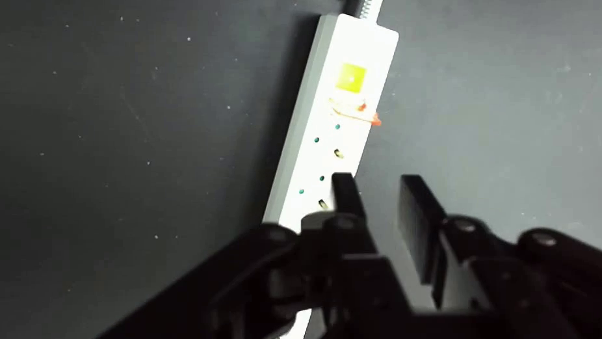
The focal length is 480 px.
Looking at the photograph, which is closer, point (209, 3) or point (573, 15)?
point (209, 3)

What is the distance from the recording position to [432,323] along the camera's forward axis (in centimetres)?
9.5

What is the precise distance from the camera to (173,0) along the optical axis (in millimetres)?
319

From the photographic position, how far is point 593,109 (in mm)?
464

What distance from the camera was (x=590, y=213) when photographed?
50.4 centimetres

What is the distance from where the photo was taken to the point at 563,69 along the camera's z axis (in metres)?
0.44

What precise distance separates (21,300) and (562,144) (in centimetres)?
48.5

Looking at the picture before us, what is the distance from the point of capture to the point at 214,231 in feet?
1.24

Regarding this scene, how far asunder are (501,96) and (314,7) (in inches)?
7.57

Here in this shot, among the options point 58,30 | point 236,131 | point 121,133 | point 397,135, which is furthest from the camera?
point 397,135

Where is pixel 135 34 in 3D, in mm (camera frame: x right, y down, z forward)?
(-112, -92, 318)

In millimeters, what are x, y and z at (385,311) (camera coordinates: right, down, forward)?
(15, 26, 88)

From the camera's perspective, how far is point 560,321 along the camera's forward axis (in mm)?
87

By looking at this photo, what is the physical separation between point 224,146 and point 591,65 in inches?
13.75

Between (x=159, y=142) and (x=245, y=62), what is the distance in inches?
3.36

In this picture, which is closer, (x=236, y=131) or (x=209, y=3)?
(x=209, y=3)

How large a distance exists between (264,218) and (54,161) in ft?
0.53

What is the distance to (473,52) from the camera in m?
0.40

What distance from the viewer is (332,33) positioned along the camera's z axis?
326 mm

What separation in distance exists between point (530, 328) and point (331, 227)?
5.6 centimetres

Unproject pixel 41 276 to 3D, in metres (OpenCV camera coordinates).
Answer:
(-0.189, 0.078, 0.348)

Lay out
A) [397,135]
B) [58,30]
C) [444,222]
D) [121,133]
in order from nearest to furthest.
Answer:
[444,222], [58,30], [121,133], [397,135]

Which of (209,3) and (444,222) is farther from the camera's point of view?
(209,3)
